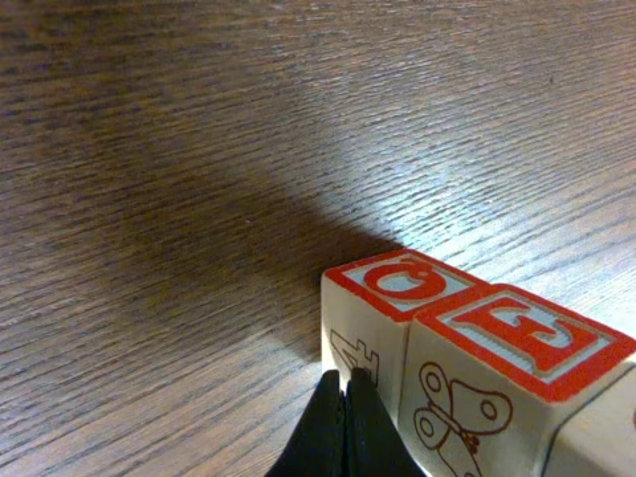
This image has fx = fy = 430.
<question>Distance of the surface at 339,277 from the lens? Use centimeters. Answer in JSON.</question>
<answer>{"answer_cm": 10.2}</answer>
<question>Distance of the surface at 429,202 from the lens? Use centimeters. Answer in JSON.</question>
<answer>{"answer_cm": 11.7}</answer>
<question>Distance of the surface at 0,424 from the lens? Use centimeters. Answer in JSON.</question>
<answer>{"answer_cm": 8.6}</answer>
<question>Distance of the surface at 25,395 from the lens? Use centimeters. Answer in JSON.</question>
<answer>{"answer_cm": 8.6}</answer>
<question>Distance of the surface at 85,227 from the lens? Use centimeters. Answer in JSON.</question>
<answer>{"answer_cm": 8.2}</answer>
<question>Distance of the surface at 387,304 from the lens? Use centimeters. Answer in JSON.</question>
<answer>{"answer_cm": 8.8}</answer>
